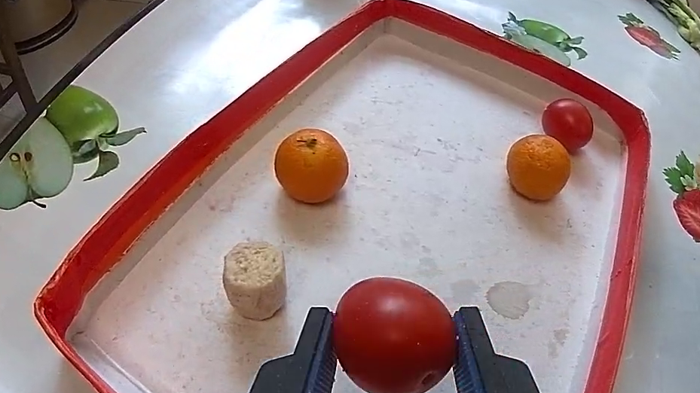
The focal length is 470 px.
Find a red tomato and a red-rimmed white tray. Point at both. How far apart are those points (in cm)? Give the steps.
Red tomato: pixel (392, 330), depth ≈ 10.3 cm
Red-rimmed white tray: pixel (425, 99), depth ≈ 28.7 cm
Difference in the image plane ≈ 9.6 cm
Depth difference = 28.7 - 10.3 = 18.4 cm
Total distance = √(difference in the image plane² + depth difference²) = √(9.6² + 18.4²) = 20.8 cm
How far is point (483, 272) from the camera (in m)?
0.211
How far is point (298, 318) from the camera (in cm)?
18.3
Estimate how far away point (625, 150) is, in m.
0.286
